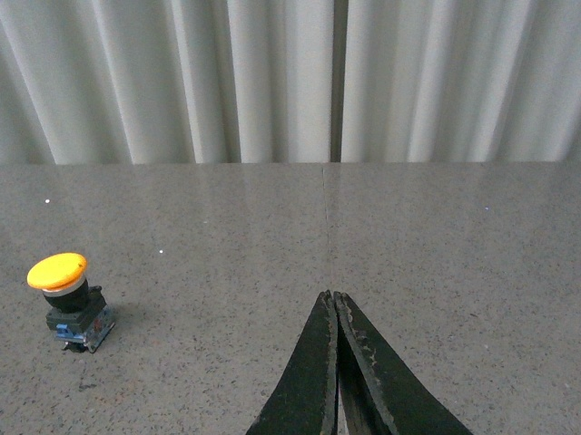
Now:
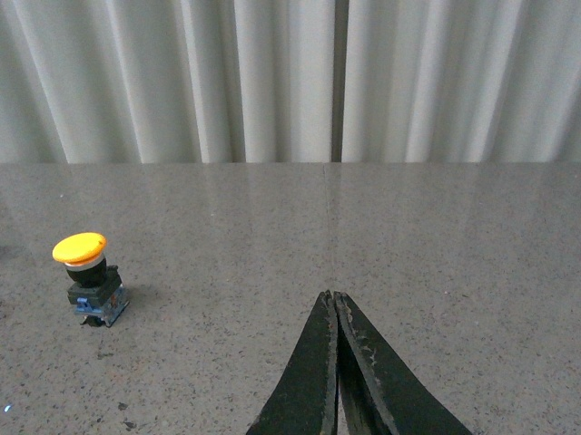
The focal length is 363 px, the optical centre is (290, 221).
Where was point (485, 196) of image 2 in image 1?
[491, 200]
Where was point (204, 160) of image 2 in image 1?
[198, 161]
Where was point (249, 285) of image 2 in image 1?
[243, 304]
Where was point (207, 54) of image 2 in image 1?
[199, 50]
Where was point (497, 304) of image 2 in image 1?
[508, 325]
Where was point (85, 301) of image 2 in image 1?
[65, 327]
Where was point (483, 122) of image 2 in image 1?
[489, 120]
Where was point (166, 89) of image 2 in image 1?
[157, 86]
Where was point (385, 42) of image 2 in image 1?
[387, 36]
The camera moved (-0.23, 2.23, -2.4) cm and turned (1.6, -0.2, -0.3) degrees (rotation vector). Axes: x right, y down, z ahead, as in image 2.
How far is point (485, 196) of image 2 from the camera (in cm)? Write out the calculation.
In image 1: (491, 200)
Lens distortion: small
With the camera's turn undone = (491, 200) rotated by (-1.6, 0.2, 0.3) degrees = (493, 211)
Shift in y = 211 - 196 = 15 px
Pixels from centre = 211 - 221 = -10 px
Depth = (focal length * move down - pixels from centre * move ahead) / shift = (363 * 2.23 - (-10) * (-2.4)) / 15 = (809.49 - 24) / 15 = 785.49 / 15 = 52.4 cm
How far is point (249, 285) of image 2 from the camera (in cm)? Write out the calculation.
In image 1: (243, 304)
Lens distortion: small
With the camera's turn undone = (243, 304) rotated by (-1.6, 0.2, 0.3) degrees = (244, 314)
Shift in y = 314 - 285 = 29 px
Pixels from centre = 314 - 221 = 93 px
Depth = (focal length * move down - pixels from centre * move ahead) / shift = (363 * 2.23 - 93 * (-2.4)) / 29 = (809.49 - (-223.2)) / 29 = 1032.69 / 29 = 35.6 cm
